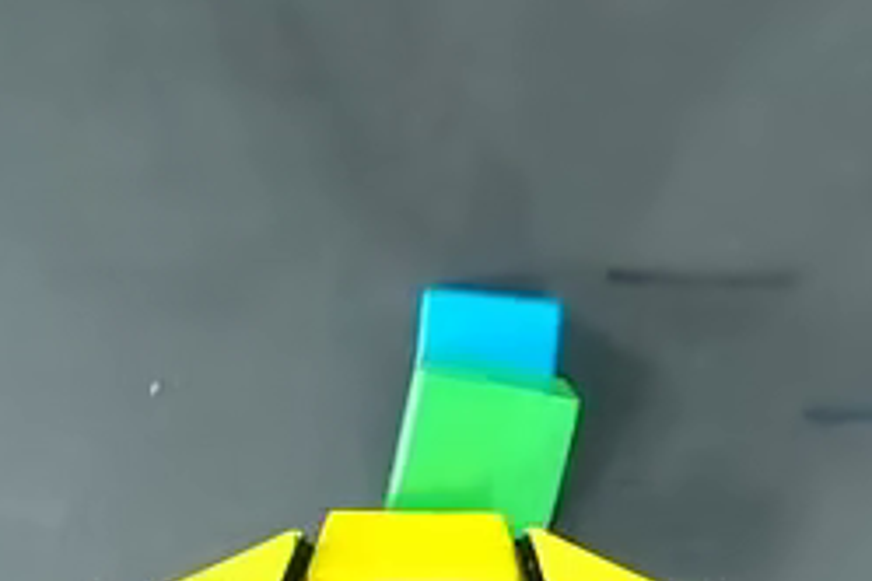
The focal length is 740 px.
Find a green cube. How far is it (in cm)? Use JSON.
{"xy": [488, 442], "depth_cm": 12.7}
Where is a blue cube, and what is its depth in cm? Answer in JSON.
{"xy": [488, 330], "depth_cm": 15.5}
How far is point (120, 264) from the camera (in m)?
0.19
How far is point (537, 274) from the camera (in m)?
0.18
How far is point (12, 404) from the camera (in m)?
0.20
